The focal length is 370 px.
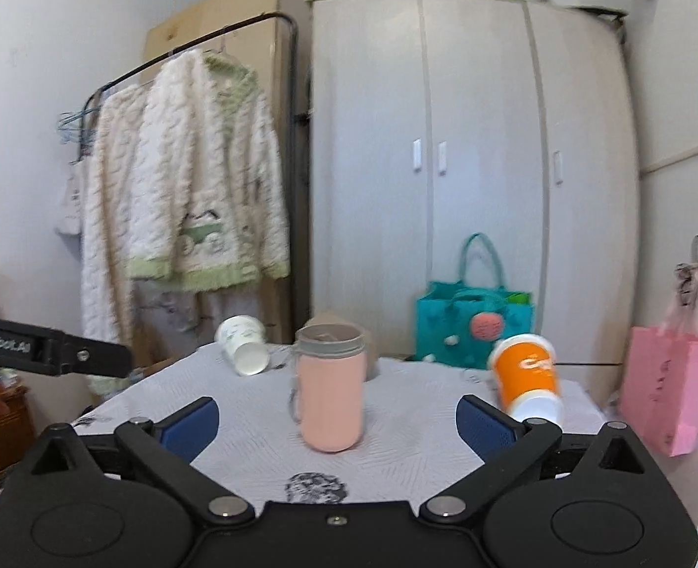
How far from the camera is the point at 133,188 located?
28.59 inches

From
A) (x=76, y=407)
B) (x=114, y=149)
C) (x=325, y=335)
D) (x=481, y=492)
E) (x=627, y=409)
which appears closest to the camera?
(x=481, y=492)

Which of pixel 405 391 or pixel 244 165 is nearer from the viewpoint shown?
pixel 405 391

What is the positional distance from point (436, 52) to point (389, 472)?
1119 mm

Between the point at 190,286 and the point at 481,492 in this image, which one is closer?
the point at 481,492

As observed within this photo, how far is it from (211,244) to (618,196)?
3.886 ft

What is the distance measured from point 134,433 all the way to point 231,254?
0.83 m

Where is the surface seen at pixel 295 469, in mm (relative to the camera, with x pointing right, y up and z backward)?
(-46, -160, -288)

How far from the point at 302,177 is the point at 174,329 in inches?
31.66

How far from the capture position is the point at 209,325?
1.38 m

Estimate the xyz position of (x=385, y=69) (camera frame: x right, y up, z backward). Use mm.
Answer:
(114, 657, -981)

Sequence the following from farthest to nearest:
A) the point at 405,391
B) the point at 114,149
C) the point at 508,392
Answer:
the point at 114,149 > the point at 405,391 > the point at 508,392

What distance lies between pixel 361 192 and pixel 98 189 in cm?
76.0

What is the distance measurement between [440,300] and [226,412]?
60.8cm

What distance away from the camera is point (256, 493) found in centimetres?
25.0

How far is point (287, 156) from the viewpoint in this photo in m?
1.14

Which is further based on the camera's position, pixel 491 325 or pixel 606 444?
pixel 491 325

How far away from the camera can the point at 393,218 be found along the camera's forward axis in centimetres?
105.0

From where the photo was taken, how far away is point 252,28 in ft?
3.67

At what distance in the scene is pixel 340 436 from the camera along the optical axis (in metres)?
0.31

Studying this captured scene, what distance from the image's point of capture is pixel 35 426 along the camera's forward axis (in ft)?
3.13

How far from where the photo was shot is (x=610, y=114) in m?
0.86

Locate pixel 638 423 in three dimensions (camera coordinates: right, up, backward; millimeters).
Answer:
(770, -342, -688)
